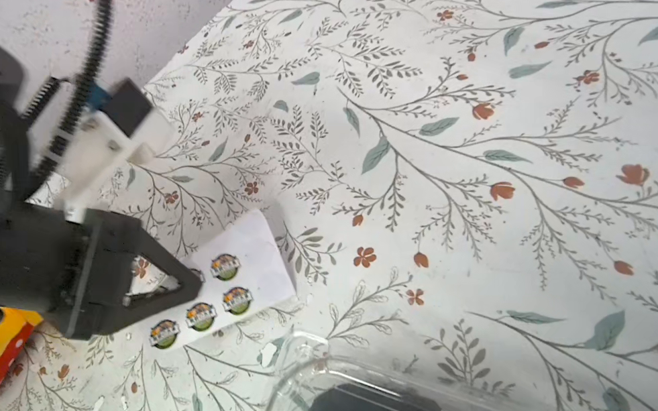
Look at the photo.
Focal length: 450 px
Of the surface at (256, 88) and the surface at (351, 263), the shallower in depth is the surface at (351, 263).
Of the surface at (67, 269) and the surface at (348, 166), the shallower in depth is the surface at (67, 269).
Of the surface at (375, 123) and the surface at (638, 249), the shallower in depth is the surface at (638, 249).
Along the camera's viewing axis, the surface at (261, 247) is 33 centimetres out.
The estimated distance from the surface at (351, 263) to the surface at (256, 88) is 24 centimetres.
